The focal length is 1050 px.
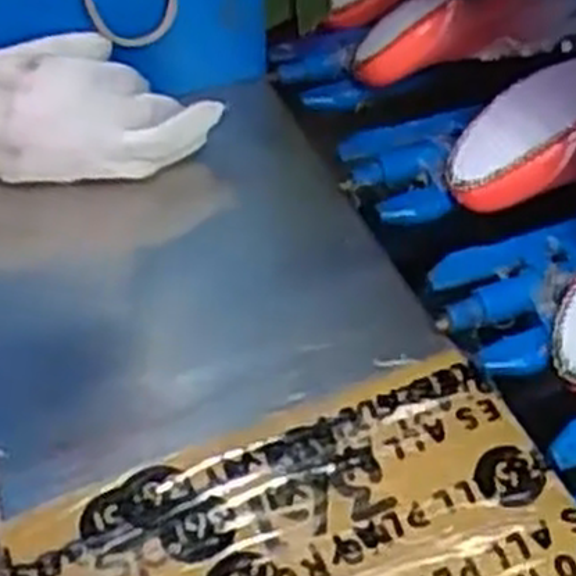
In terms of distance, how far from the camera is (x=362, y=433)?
0.537 m

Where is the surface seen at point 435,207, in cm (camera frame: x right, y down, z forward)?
(9.9, -5.4, 70.1)

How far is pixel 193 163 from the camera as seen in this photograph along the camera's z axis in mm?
686

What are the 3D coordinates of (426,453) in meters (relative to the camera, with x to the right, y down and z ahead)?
(0.069, 0.080, 0.528)

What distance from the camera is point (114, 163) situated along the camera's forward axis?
2.149 feet

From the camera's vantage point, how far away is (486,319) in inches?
24.82

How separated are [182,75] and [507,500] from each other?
46.5 centimetres

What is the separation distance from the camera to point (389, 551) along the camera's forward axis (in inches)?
19.54

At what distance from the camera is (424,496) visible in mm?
511

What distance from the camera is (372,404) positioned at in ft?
1.792

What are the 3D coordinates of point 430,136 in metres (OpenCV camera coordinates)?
(0.101, -0.107, 0.734)

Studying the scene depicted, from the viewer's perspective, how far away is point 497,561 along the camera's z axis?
0.487 m

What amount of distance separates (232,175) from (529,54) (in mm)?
253

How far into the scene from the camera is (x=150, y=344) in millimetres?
760

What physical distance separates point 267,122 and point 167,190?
0.261 ft

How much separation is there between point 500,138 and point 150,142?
22.5cm

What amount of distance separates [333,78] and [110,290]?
22.8 centimetres

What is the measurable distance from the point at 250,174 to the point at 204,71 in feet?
0.587
